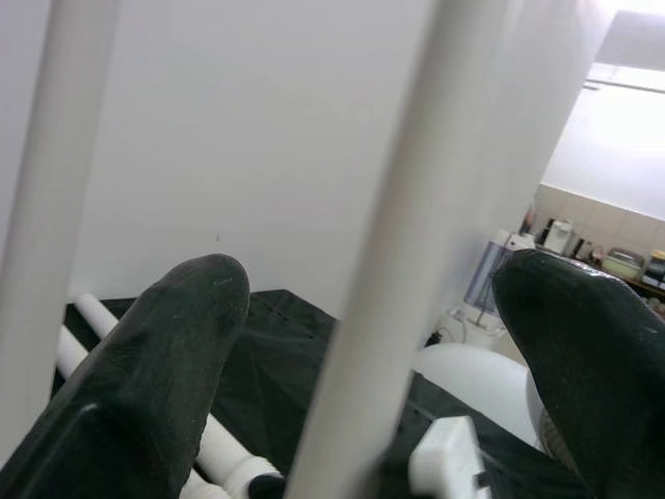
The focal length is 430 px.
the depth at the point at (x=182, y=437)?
The depth is 6.5 centimeters.
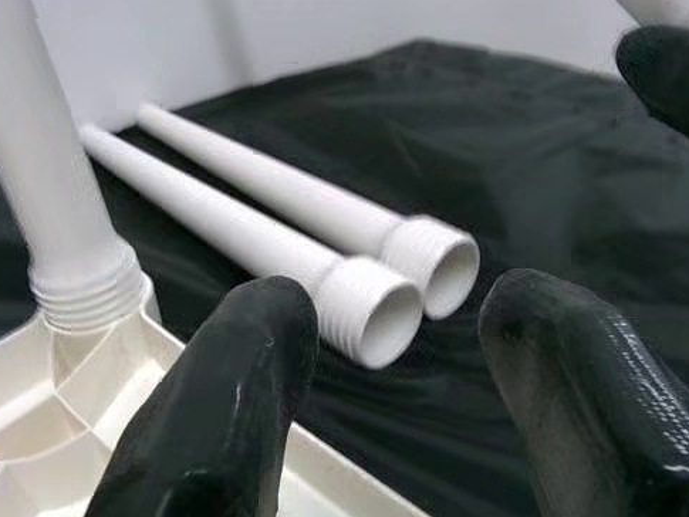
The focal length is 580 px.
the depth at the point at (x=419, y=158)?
The depth is 44.1 centimeters.
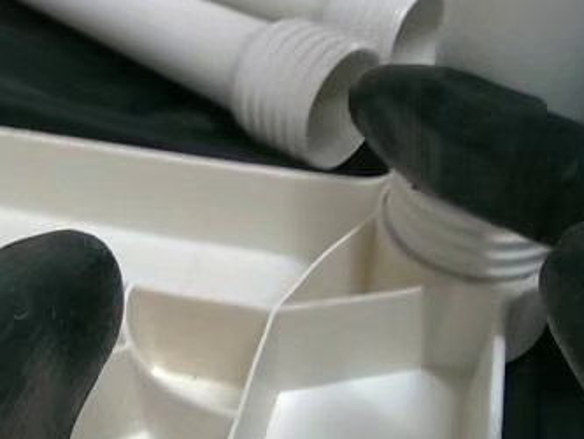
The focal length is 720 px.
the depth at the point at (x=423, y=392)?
The depth is 18.0 centimeters.
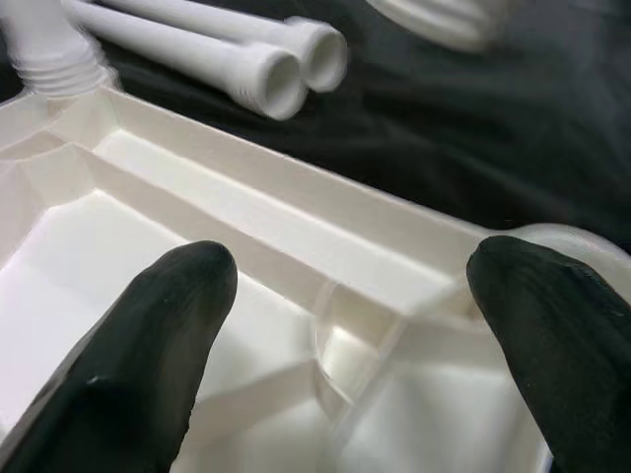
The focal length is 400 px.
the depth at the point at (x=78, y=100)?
The depth is 24.0 centimeters.
